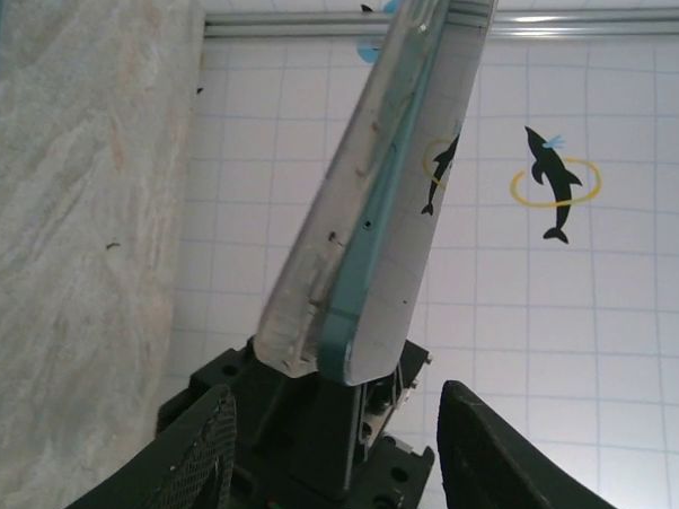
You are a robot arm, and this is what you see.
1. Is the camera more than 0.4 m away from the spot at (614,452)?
Yep.
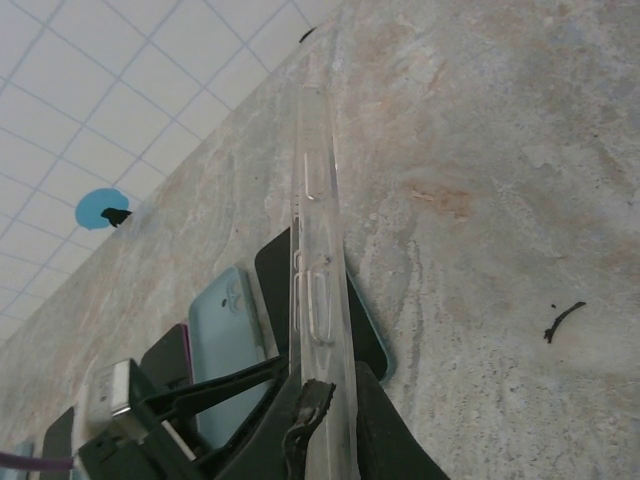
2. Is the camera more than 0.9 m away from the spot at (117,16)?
Nope.
